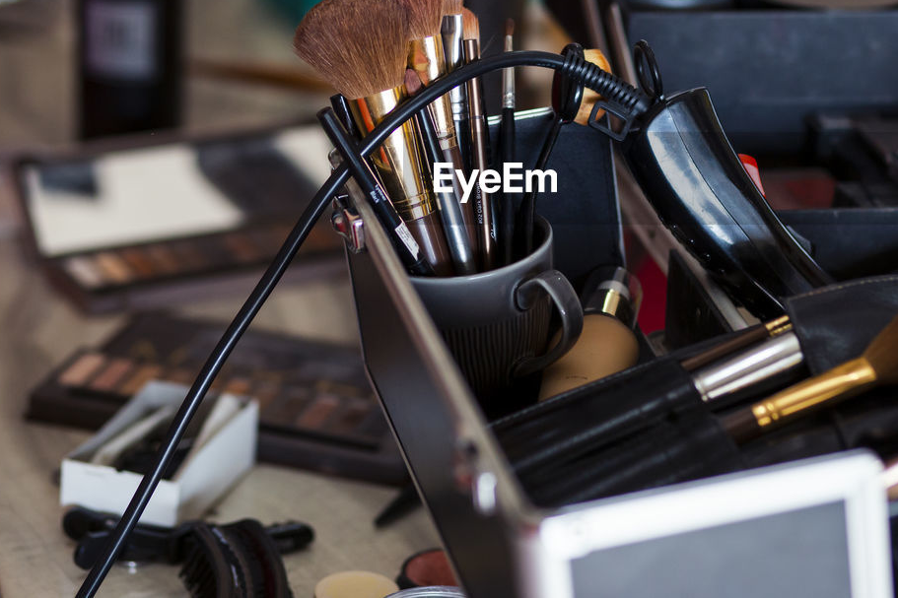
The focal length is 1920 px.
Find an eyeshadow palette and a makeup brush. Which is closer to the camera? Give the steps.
Eyeshadow palette: at (261, 369), depth: about 116.1 cm
Makeup brush: at (425, 35), depth: about 87.7 cm
Comparison: 87.7 < 116.1
Closer: makeup brush
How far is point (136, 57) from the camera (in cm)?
149.2
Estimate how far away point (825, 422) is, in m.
0.821
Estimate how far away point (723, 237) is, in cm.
90.4
